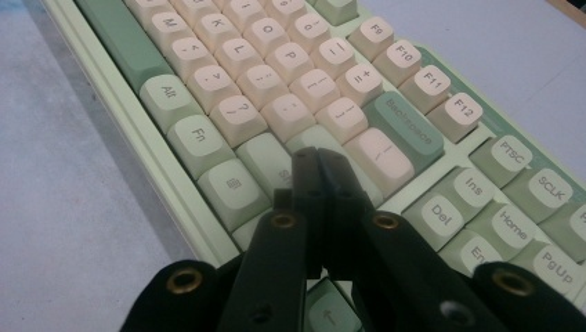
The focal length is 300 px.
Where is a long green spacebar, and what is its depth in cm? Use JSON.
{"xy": [138, 60], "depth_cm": 12.3}
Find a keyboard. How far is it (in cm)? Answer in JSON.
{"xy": [237, 82], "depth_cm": 13.1}
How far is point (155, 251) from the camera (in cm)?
11.5
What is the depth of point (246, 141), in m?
0.114
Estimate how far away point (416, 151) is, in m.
0.121
